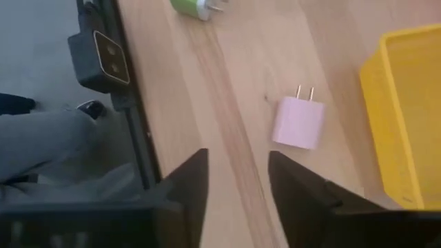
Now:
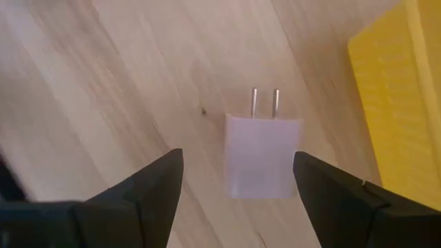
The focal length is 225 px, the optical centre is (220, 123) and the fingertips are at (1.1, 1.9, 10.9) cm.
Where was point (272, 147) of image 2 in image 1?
[306, 116]
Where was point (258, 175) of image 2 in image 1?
[295, 133]
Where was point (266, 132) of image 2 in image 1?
[303, 107]
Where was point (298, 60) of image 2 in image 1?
[327, 75]
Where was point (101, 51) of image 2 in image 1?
[215, 55]
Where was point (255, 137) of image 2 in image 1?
[297, 109]
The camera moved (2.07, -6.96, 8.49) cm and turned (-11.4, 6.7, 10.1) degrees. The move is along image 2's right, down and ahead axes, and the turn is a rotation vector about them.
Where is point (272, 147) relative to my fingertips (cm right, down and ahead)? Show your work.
In image 1: (306, 116)
Lens distortion: small
Without the rotation = (306, 116) rotated by (11.4, -6.7, -10.1) degrees = (273, 59)
Shift in y = 59 - 147 = -88 px
Pixels from centre = 59 - 123 = -64 px
Depth = (focal length * move down - pixels from centre * move ahead) / shift = (225 * (-6.96) - (-64) * 8.49) / (-88) = (-1566 - (-543.36)) / (-88) = -1022.64 / (-88) = 11.6 cm
Right of the camera = (x - centre x) * depth / focal length = (272 - 220) * 11.6 / 225 = 2.7 cm
Down from the camera = (y - centre y) * depth / focal length = (147 - 123) * 11.6 / 225 = 1.2 cm
From the fingertips = (right, down, depth) - fingertips = (2.7, 1.2, 11.6) - (1.1, 1.9, 10.9) = (1.6, -0.7, 0.7) cm
Between the fingers? maybe
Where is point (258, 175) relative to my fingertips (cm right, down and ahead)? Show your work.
In image 1: (295, 133)
Lens distortion: small
Without the rotation = (295, 133) rotated by (11.4, -6.7, -10.1) degrees = (264, 78)
Shift in y = 78 - 175 = -97 px
Pixels from centre = 78 - 123 = -45 px
Depth = (focal length * move down - pixels from centre * move ahead) / shift = (225 * (-6.96) - (-45) * 8.49) / (-97) = (-1566 - (-382.05)) / (-97) = -1183.95 / (-97) = 12.2 cm
Right of the camera = (x - centre x) * depth / focal length = (258 - 220) * 12.2 / 225 = 2.1 cm
Down from the camera = (y - centre y) * depth / focal length = (175 - 123) * 12.2 / 225 = 2.8 cm
From the fingertips = (right, down, depth) - fingertips = (2.1, 2.8, 12.2) - (1.1, 1.9, 10.9) = (1.0, 0.9, 1.3) cm
Between the fingers? maybe
